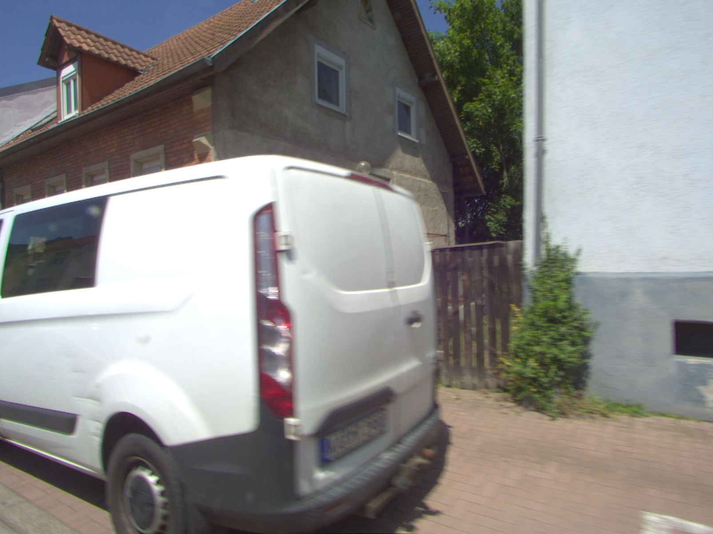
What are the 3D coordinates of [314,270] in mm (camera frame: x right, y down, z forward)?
(-186, 15, 1973)

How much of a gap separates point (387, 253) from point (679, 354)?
10.5 ft

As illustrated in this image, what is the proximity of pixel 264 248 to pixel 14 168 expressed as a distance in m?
14.9

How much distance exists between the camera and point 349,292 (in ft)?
6.84

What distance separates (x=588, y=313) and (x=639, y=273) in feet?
1.99

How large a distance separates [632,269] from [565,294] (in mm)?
610

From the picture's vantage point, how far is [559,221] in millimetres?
4430

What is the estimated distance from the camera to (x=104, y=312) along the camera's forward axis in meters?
2.30

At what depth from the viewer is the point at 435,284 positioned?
2.95 metres

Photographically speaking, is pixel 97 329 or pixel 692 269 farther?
pixel 692 269

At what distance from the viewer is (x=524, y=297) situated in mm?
4619

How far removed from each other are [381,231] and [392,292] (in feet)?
1.07

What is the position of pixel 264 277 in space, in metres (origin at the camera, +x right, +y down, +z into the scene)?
(-0.37, 0.04, 1.80)

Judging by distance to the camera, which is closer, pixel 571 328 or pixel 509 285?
pixel 571 328

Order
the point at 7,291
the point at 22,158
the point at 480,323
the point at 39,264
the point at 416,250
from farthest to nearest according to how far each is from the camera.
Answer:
the point at 22,158
the point at 480,323
the point at 39,264
the point at 7,291
the point at 416,250

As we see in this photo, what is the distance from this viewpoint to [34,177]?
12.1 m

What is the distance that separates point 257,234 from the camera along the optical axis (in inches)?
74.9

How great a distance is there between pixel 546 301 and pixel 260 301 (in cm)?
328

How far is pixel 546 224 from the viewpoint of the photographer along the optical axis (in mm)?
4489

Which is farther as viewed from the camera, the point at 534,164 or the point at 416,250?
the point at 534,164

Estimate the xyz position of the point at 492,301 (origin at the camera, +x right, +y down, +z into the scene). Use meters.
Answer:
(1.53, 0.37, 4.88)

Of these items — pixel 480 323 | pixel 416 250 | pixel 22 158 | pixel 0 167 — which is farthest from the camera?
pixel 0 167

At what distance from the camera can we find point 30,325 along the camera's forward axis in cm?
273
